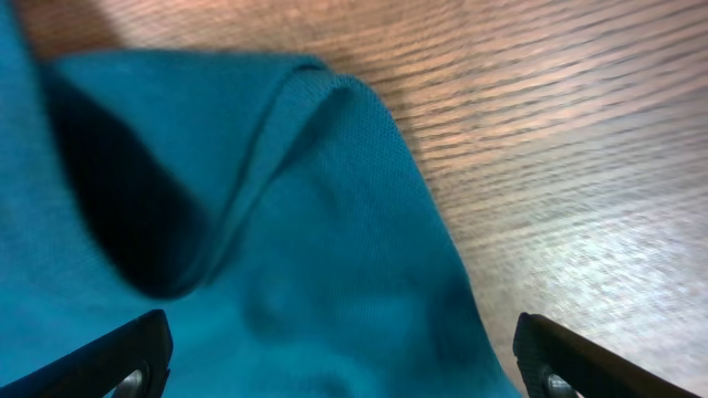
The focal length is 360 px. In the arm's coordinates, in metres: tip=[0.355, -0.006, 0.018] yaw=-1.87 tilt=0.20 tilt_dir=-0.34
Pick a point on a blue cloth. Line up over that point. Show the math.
Blue cloth: pixel (287, 254)
Going straight down, the gripper lands at: (349, 278)
Offset right in the picture ≈ -0.022 m
Offset up in the picture ≈ 0.009 m
Picture right, in the arm's axes = (cos(yaw), sin(yaw)) = (cos(-1.87), sin(-1.87)) = (-0.295, -0.956)
Picture up, in the arm's axes = (-sin(yaw), cos(yaw)) = (0.956, -0.295)
Move = offset right × picture right + offset up × picture up = -0.022 × (-0.295, -0.956) + 0.009 × (0.956, -0.295) = (0.015, 0.018) m
Goal = tip + move = (0.355, -0.006) + (0.015, 0.018) = (0.370, 0.012) m
Distance to move = √(0.015² + 0.018²) = 0.023 m
Lined up before moving (within 0.02 m)? 0.023 ≥ 0.02, so no
